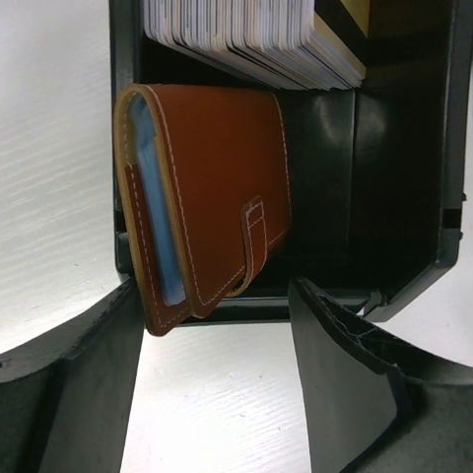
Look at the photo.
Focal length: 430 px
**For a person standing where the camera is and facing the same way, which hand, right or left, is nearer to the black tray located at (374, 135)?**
right

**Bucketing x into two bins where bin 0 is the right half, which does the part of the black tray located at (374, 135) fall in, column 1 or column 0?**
column 0

